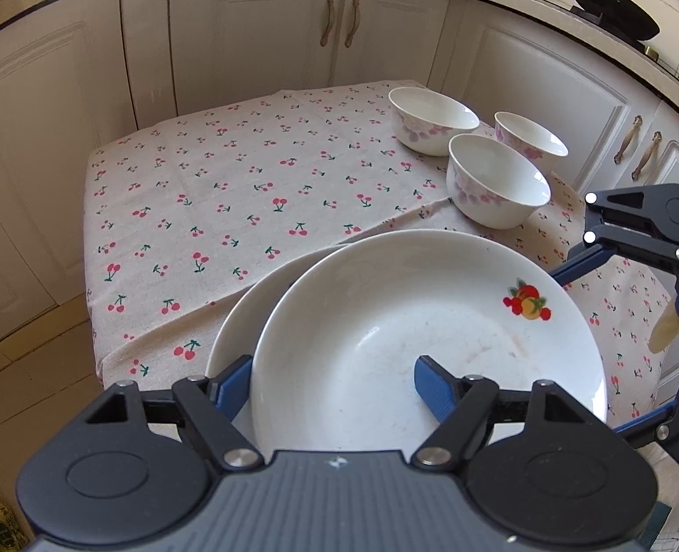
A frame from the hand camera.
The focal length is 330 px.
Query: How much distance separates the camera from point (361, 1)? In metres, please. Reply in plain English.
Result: From the lens, point (361, 1) is about 0.558 metres away.
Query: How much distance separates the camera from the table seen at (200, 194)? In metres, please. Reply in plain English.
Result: From the lens, the table seen at (200, 194) is about 0.269 metres away.
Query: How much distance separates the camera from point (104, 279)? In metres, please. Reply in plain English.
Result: From the lens, point (104, 279) is about 0.206 metres away.
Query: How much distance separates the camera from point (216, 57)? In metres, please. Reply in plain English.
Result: From the lens, point (216, 57) is about 0.506 metres away.
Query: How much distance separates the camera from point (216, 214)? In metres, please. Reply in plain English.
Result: From the lens, point (216, 214) is about 0.257 metres away.
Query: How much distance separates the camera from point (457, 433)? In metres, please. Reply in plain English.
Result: From the lens, point (457, 433) is about 0.066 metres away.
